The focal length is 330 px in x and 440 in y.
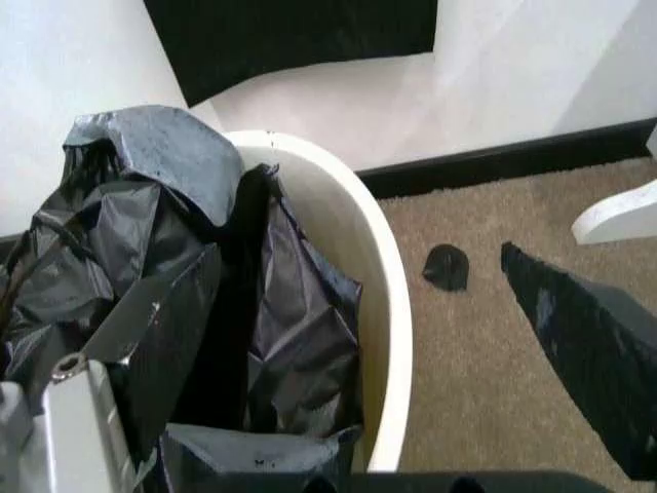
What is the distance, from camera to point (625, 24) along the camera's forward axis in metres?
0.41

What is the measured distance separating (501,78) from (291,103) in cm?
28.7

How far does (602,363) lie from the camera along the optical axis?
0.256 feet

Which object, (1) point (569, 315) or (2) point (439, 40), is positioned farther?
(2) point (439, 40)

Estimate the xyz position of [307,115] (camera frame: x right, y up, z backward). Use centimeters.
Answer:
(-2.4, 14.2, -47.8)

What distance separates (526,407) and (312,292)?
13.61 inches

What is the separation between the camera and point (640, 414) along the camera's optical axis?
2.72 inches

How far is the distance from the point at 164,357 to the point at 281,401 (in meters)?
0.10

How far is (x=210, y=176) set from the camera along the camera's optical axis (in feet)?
0.78

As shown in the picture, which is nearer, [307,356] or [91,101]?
[307,356]

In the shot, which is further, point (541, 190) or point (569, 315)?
point (541, 190)

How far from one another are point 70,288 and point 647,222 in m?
0.64

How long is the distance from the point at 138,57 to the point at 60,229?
27.0 cm

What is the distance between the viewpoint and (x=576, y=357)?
85 mm

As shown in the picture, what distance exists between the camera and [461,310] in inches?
17.96

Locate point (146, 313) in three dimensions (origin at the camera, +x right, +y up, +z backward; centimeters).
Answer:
(-4.2, -1.2, -7.9)

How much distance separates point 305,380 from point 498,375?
1.101ft

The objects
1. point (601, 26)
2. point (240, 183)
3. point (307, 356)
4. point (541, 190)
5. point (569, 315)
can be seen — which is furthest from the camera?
point (541, 190)

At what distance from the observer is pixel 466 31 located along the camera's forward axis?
1.344 feet

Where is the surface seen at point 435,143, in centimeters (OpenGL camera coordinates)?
(17.0, 12.0, -51.0)

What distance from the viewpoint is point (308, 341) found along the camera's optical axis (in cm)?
17.2

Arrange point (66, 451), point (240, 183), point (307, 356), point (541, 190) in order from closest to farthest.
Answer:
1. point (66, 451)
2. point (307, 356)
3. point (240, 183)
4. point (541, 190)

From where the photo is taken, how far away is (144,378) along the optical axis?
7.3 cm
